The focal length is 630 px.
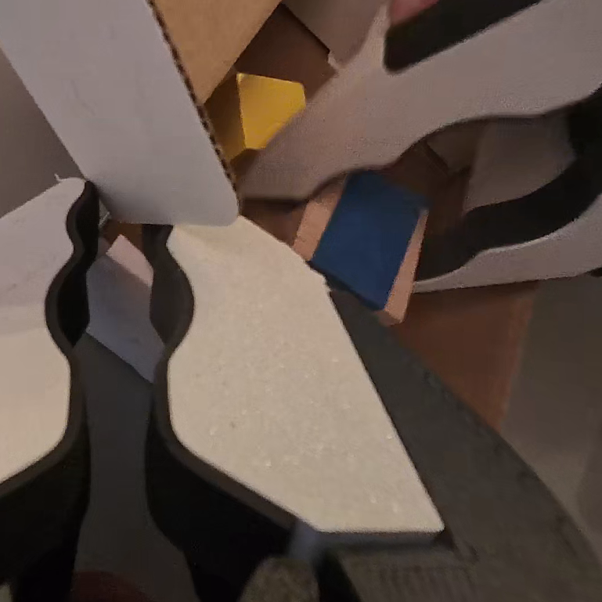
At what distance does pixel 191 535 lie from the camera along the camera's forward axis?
75 mm

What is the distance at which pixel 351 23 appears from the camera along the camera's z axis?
0.765 ft

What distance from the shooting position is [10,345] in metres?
0.08

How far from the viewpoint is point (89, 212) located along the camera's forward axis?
112 mm

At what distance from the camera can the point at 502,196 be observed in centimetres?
19.9

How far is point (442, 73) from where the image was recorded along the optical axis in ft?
0.46

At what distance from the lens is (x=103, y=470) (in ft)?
0.54
